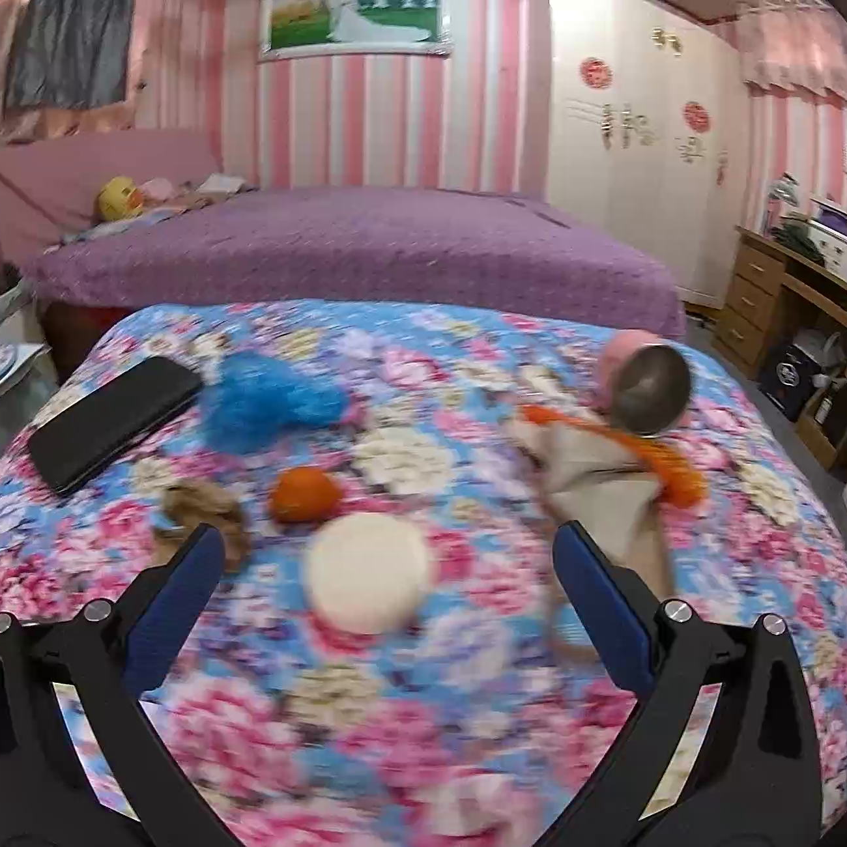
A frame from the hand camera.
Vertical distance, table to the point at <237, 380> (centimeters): 4.9
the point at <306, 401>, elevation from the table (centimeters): 2.1
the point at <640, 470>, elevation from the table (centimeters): 2.4
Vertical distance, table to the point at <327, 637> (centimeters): 0.0
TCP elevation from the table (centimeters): 6.4
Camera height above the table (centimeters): 17.1
